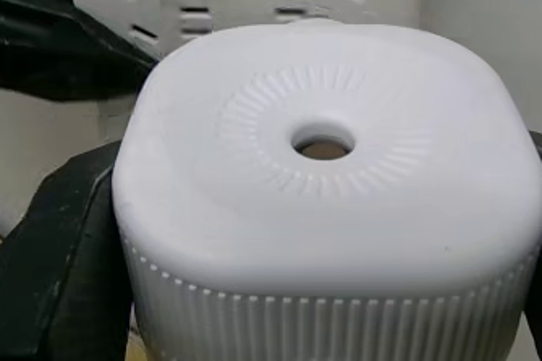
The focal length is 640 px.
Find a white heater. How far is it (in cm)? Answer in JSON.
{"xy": [327, 188], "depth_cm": 7.5}
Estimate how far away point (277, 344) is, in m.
0.070
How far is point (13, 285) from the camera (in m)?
0.063
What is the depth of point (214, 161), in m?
0.079
